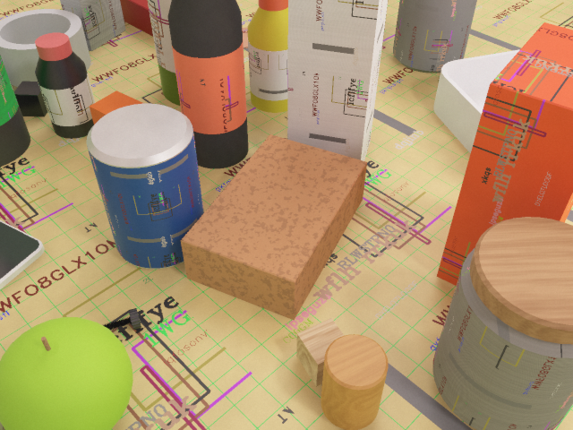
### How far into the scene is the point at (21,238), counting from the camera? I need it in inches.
18.6

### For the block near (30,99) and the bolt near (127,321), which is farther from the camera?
block

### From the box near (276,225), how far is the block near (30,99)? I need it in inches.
12.9

